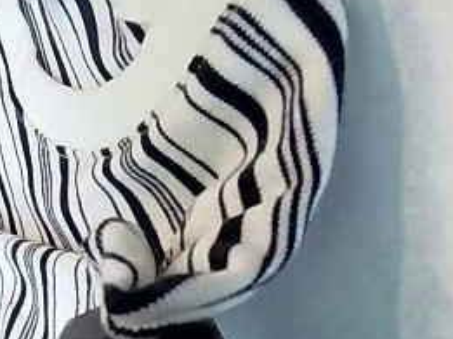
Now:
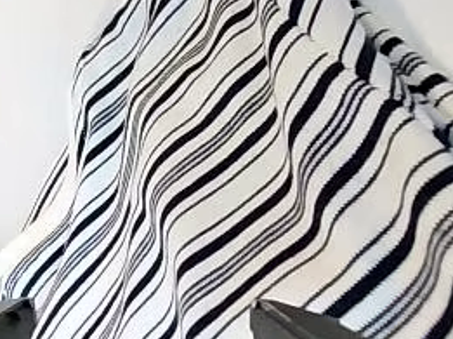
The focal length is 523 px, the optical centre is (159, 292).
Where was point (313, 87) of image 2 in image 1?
moved
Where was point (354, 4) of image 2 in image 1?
moved
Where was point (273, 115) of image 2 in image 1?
moved
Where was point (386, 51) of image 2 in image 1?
moved
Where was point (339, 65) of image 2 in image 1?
moved
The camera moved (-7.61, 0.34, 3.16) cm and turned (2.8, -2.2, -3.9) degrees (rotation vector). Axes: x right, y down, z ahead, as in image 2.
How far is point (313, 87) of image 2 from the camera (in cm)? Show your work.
In image 1: it moved, so can't triangulate
Depth by eye ≈ 15.2 cm
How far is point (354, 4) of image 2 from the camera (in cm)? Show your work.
In image 1: it moved, so can't triangulate
Depth by eye ≈ 15.0 cm
